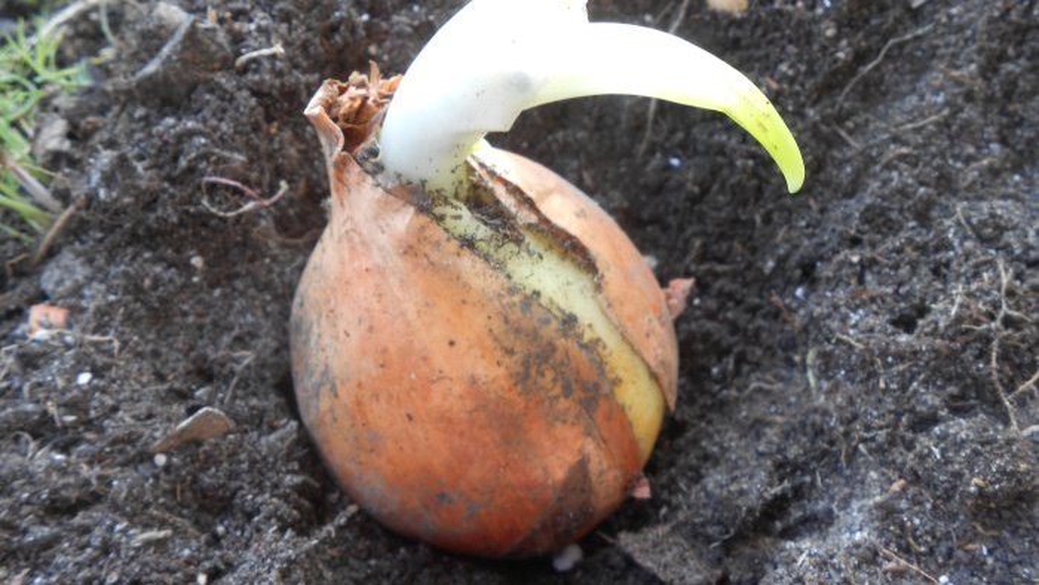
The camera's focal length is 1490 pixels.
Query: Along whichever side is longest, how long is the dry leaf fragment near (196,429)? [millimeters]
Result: 14 mm.
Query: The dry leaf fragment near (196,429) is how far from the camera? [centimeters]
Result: 25 cm.
